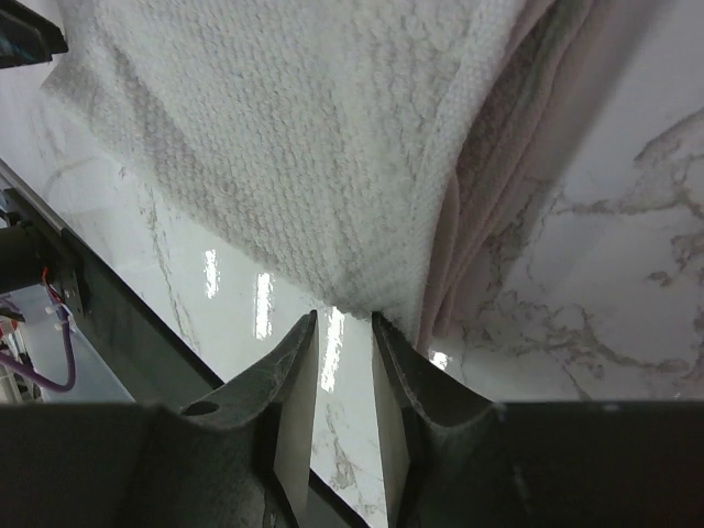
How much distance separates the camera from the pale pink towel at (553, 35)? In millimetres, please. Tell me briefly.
About 91 mm.
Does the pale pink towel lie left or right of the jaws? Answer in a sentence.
I'm going with right.
